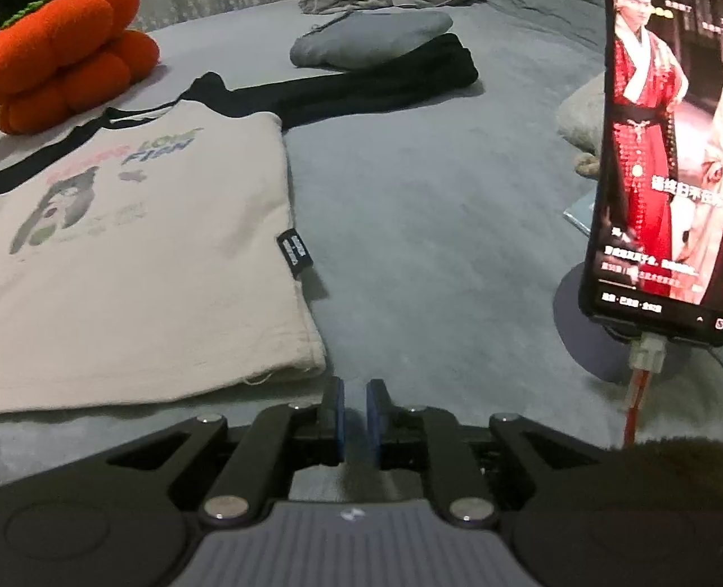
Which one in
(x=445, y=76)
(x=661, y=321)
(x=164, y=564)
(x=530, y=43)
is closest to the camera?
(x=164, y=564)

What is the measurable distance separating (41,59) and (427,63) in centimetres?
56.5

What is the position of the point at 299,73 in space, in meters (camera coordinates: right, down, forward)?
(-0.081, -0.291, 0.497)

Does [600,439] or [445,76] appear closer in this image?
[600,439]

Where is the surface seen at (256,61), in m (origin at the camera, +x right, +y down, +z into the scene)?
(-0.165, -0.367, 0.576)

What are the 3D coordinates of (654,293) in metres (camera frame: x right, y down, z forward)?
(0.109, 0.000, 0.129)

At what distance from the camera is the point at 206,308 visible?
0.661 ft

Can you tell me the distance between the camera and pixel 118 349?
0.613 ft

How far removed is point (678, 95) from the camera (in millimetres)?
106

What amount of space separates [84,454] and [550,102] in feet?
1.570

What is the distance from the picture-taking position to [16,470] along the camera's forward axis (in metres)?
0.140

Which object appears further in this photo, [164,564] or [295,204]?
[295,204]

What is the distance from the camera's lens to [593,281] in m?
0.140

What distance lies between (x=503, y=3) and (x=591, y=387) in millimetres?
987

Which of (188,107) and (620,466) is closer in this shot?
(620,466)

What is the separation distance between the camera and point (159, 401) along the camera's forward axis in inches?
6.54

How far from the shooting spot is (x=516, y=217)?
0.244 metres

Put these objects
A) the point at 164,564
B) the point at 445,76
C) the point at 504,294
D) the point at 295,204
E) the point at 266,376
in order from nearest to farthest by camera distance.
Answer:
the point at 164,564, the point at 266,376, the point at 504,294, the point at 295,204, the point at 445,76

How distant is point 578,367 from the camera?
169 millimetres

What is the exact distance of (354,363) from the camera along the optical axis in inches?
7.11

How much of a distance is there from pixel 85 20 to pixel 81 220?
16.86 inches

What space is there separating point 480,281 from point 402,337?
0.177 feet

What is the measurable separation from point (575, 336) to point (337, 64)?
0.456 m
